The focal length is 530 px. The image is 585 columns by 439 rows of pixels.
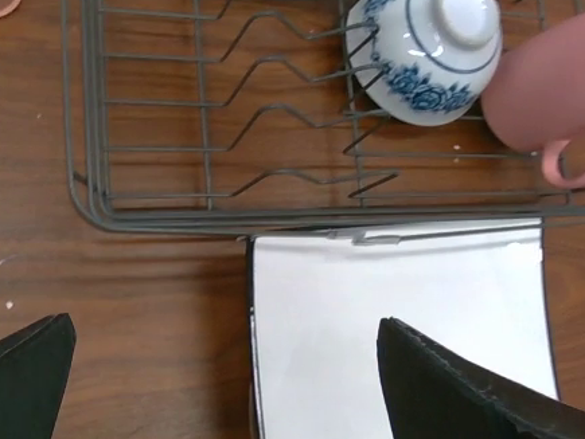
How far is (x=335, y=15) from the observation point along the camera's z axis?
412 mm

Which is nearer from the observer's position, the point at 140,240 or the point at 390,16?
the point at 140,240

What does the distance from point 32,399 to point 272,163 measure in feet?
0.91

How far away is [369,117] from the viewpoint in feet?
1.35

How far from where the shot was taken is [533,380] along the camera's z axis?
1.145 feet

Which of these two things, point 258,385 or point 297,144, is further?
point 297,144

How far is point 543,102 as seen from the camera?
38.0 cm

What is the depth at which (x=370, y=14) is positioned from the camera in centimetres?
36.7

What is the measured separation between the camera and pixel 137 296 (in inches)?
12.73

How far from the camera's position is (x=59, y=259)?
30.9cm

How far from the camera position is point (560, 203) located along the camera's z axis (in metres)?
0.47

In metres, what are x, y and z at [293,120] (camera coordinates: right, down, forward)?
(0.000, -0.072, 0.386)

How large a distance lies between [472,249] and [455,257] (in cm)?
1.5

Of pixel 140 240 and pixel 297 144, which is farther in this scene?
pixel 297 144

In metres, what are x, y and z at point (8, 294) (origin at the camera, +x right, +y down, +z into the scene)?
(-0.168, 0.044, 0.295)

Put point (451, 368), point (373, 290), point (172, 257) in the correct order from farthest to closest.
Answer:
point (172, 257) → point (373, 290) → point (451, 368)

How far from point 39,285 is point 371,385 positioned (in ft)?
0.68

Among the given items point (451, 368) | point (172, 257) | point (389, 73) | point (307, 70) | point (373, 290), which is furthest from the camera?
point (307, 70)

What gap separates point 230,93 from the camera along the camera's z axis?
1.214ft

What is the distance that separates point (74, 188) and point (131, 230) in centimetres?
4.3

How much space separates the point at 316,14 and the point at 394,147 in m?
0.12

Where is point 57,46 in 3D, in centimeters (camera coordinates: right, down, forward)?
(-15.2, -11.2, 33.0)

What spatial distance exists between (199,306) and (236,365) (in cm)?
4.6
